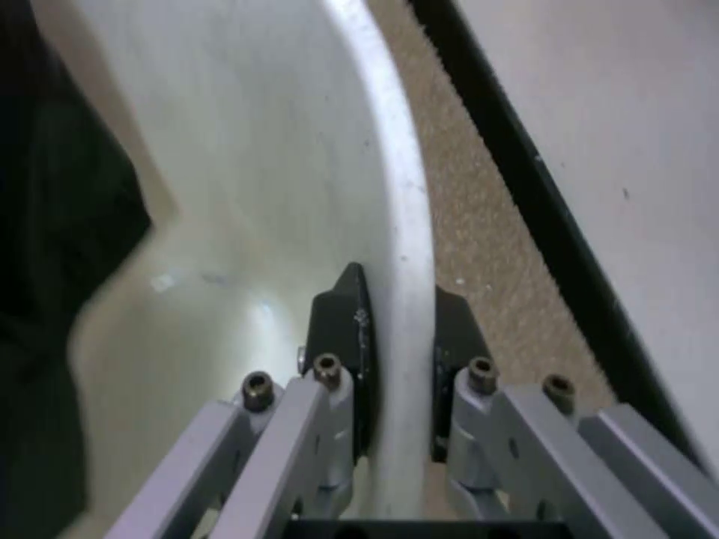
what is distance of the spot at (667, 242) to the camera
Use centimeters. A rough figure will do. 32cm
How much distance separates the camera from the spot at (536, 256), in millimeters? 439mm
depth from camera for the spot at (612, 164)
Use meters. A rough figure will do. 0.34m
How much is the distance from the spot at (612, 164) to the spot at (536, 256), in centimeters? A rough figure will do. 12cm
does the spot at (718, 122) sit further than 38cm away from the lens no
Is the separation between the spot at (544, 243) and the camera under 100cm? yes
